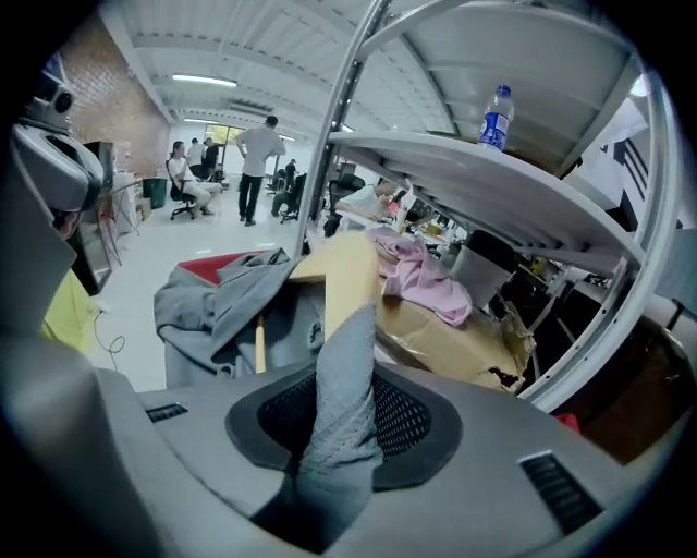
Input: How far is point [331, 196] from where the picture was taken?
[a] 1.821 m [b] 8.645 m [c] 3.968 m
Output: [a] 1.821 m
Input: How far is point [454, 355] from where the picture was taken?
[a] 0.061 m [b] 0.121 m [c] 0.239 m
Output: [c] 0.239 m
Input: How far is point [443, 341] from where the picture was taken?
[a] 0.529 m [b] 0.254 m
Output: [b] 0.254 m
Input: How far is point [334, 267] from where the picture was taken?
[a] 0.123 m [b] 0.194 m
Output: [a] 0.123 m
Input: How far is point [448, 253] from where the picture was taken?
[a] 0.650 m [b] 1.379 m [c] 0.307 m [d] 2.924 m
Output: [b] 1.379 m
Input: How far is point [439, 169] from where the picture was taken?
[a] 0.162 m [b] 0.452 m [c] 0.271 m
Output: [c] 0.271 m
